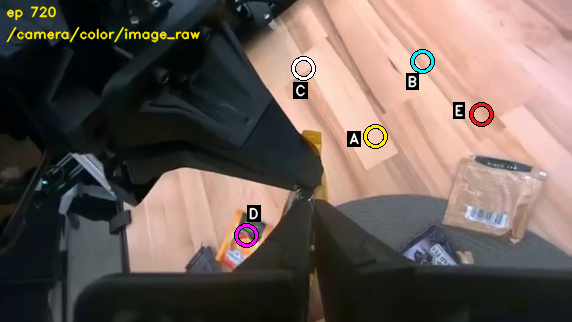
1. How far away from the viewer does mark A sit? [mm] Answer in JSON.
{"answer_mm": 341}
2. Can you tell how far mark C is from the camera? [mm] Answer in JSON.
{"answer_mm": 422}
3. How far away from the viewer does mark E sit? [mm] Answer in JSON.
{"answer_mm": 292}
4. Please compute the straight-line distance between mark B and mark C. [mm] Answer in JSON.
{"answer_mm": 160}
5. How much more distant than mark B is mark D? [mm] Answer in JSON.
{"answer_mm": 54}
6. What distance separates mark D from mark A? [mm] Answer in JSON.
{"answer_mm": 211}
